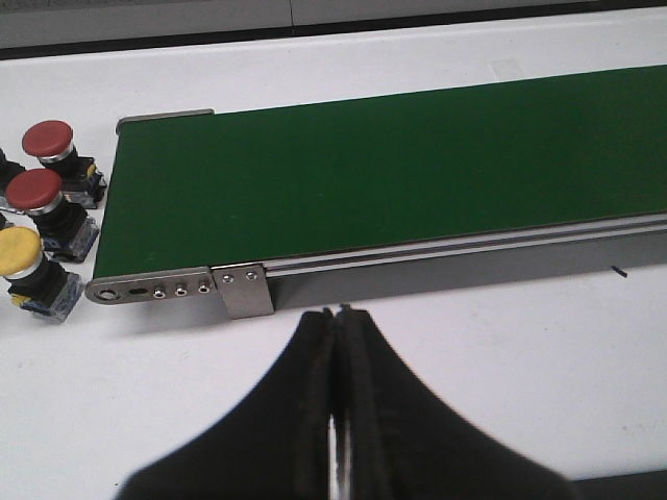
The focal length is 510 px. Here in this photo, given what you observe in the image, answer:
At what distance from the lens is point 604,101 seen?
419 millimetres

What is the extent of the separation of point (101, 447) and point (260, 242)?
169 mm

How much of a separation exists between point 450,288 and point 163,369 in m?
0.223

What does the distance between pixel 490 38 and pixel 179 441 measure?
520 millimetres

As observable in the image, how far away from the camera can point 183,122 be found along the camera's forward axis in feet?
1.372

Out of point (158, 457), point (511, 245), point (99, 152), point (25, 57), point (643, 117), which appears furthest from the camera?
point (25, 57)

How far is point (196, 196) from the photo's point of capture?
370 mm

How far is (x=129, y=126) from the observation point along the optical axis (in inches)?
16.40

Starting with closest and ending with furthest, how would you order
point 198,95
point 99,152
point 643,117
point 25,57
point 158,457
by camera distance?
point 158,457, point 643,117, point 99,152, point 198,95, point 25,57

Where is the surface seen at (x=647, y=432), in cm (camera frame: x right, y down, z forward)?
(20.2, 13.3, 33.2)

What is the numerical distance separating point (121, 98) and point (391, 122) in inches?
12.03

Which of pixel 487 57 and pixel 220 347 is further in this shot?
pixel 487 57

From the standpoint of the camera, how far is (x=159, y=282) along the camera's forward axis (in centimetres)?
33.3

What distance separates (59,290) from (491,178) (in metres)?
0.327

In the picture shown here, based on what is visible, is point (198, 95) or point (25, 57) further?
point (25, 57)

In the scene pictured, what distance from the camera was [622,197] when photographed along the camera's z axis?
1.176 ft

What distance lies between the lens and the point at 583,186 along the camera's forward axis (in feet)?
1.198

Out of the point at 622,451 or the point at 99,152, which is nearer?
the point at 622,451

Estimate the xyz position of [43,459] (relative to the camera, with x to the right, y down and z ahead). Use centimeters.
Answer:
(-18.9, 15.1, 33.4)

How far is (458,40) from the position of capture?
59.1cm

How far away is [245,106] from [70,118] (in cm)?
17.9

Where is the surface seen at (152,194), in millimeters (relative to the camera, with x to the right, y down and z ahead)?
(-132, -24, 373)

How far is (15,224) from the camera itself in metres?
0.440
